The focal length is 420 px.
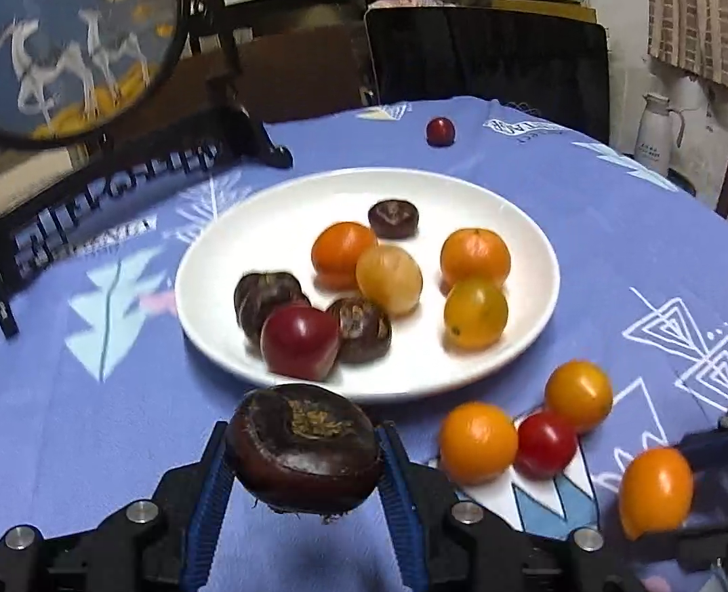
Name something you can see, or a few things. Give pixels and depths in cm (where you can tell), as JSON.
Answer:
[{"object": "small red fruit", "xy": [442, 131], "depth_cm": 50.5}, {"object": "dark brown water chestnut", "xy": [306, 448]}, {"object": "black stand", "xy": [59, 21], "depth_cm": 27.3}, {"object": "white plate", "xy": [242, 211], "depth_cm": 33.3}]

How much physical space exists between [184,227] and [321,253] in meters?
0.21

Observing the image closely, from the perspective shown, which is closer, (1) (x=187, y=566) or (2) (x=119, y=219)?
(1) (x=187, y=566)

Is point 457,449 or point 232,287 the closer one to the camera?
point 457,449

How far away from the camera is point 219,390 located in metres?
0.23

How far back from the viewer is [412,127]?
0.59 m

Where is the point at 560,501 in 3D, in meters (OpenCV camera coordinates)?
(0.096, 0.092, 0.163)

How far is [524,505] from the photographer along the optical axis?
0.17 meters

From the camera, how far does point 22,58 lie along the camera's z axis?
26.0cm

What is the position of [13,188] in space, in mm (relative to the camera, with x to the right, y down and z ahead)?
(-1013, -351, 879)

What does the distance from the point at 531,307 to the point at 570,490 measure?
0.359 feet

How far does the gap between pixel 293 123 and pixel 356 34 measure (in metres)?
0.65

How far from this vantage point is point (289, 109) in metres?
1.13

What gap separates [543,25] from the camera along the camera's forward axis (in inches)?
43.61

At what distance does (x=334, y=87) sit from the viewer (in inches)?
44.70

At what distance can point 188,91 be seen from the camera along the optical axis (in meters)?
1.01

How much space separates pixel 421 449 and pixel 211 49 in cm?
122.3

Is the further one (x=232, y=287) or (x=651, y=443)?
(x=232, y=287)
